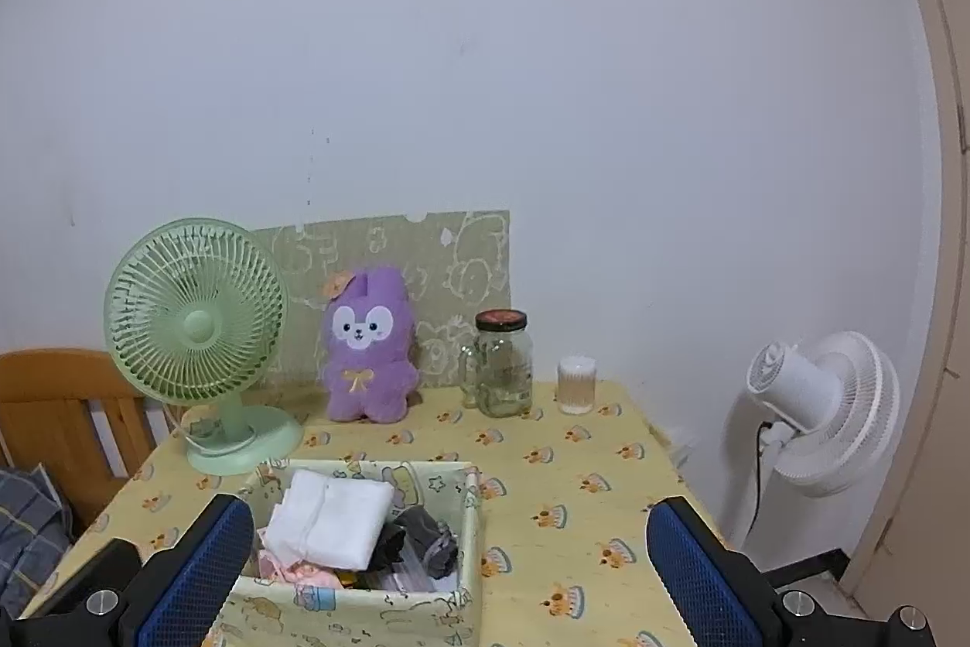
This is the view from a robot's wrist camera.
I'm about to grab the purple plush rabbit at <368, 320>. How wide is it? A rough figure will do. 12 cm.
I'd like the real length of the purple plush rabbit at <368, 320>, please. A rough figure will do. 22 cm.
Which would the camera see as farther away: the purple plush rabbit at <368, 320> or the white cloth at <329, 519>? The purple plush rabbit.
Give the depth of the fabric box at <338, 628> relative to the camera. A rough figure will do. 27 cm.
